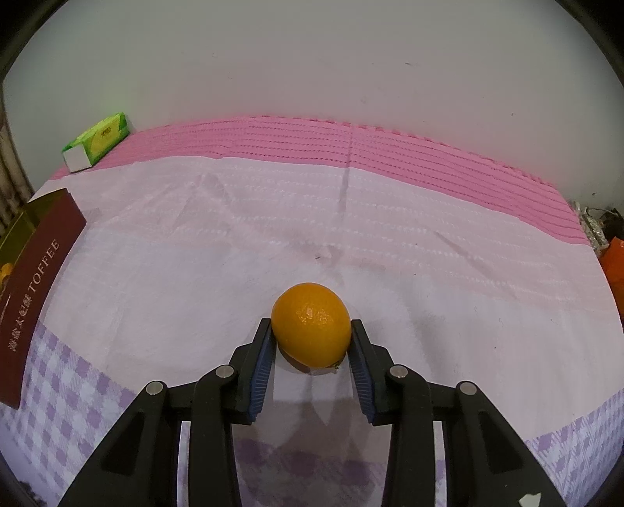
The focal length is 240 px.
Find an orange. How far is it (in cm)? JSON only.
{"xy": [311, 325], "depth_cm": 9.9}
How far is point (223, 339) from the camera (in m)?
0.121
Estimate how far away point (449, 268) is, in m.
0.157
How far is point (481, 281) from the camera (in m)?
0.150
